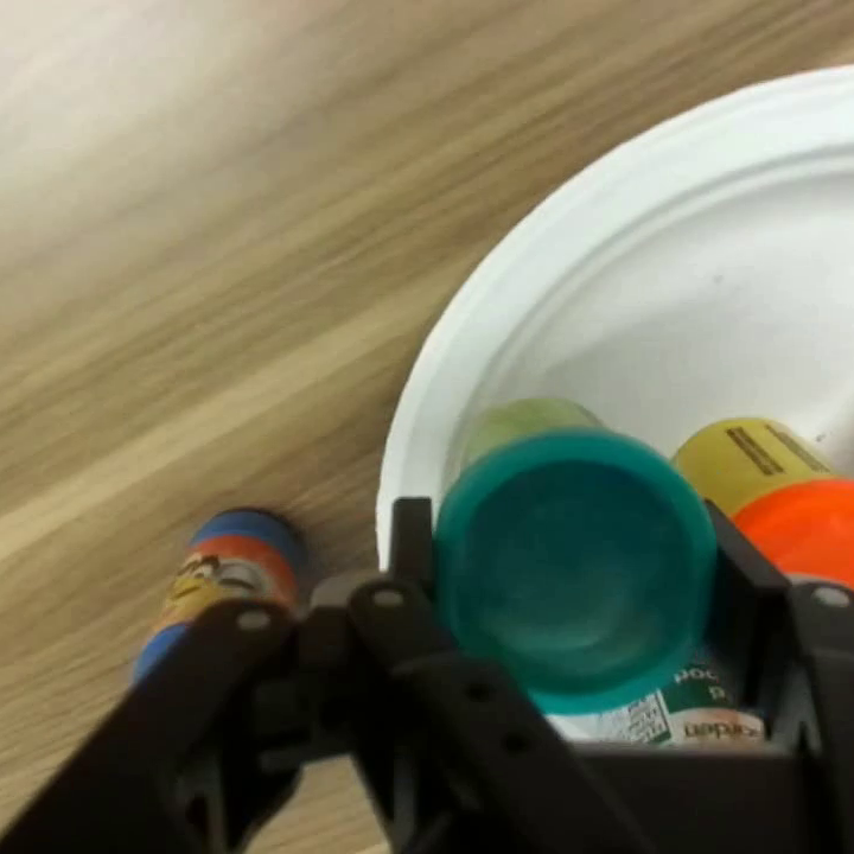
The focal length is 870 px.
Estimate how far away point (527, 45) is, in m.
0.191
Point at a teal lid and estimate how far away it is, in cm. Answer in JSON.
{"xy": [571, 569], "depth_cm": 15.8}
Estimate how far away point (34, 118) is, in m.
0.201
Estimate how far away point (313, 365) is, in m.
0.224
